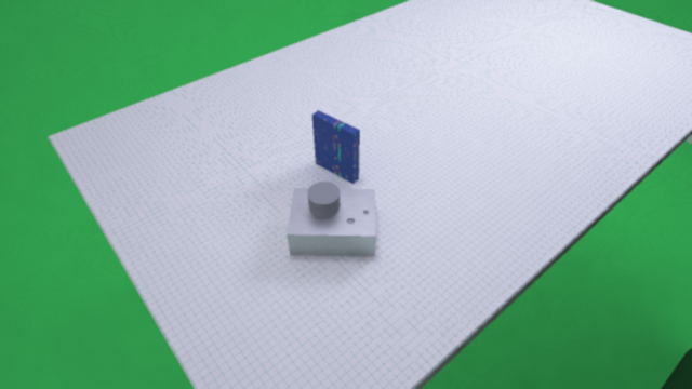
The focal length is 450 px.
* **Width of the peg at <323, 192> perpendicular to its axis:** 4 centimetres
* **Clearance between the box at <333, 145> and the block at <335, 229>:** 5 centimetres
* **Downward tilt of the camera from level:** 45 deg
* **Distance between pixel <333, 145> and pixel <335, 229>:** 15 centimetres
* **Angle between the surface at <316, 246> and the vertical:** 0 deg
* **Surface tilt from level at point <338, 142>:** 90 deg
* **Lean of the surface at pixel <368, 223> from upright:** 90 deg
